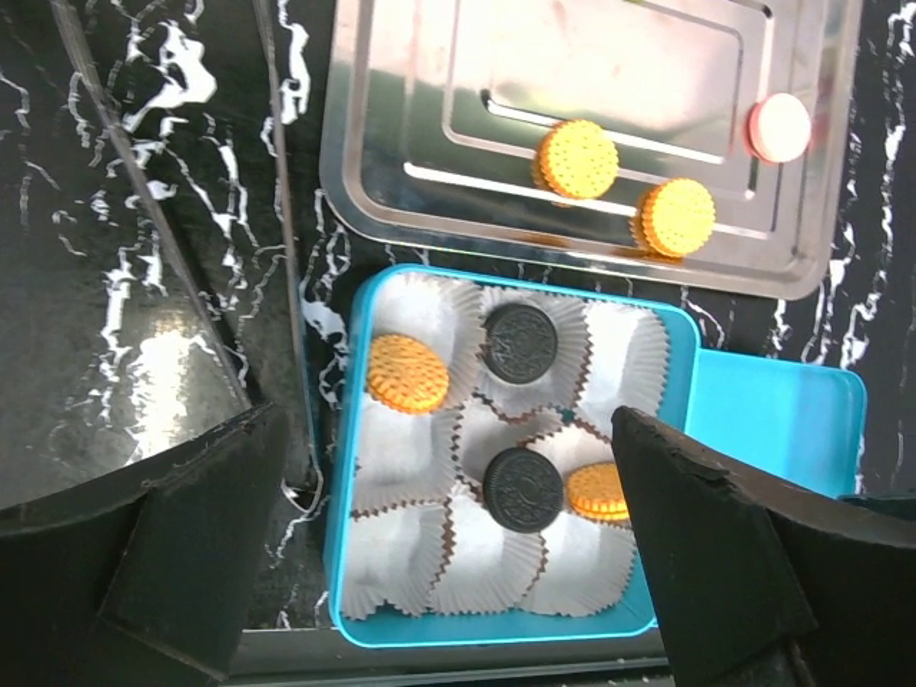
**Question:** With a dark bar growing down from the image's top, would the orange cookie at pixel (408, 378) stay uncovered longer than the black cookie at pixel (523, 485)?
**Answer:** No.

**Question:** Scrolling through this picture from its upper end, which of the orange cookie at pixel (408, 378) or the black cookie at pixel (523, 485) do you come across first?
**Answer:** The orange cookie.

